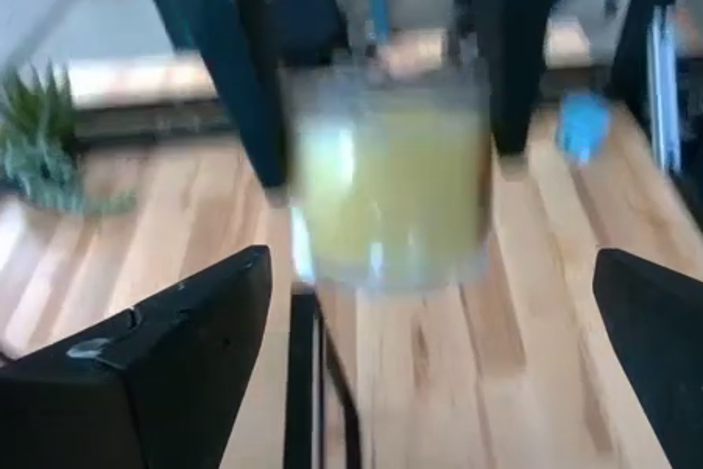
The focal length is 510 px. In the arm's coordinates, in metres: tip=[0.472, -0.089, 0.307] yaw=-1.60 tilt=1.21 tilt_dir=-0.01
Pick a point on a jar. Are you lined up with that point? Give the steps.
Jar: at (390, 189)
Going straight down, the gripper lands at: (439, 280)
Error right in the image ~ -0.009 m
Error up in the image ~ 0.006 m
Image right, in the arm's axes = (cos(yaw), sin(yaw)) = (cos(-1.60), sin(-1.60)) = (-0.029, -1.000)
Image up, in the arm's axes = (-sin(yaw), cos(yaw)) = (1.000, -0.029)
Move = error right * image right + error up * image up = -0.009 * (-0.029, -1.000) + 0.006 * (1.000, -0.029) = (0.006, 0.009) m
Goal = tip + move = (0.472, -0.089) + (0.006, 0.009) = (0.478, -0.080) m
Length of the move = sqrt(0.006**2 + 0.009**2) = 0.011 m
Lined up (within 0.02 m)? 0.011 < 0.02, so yes
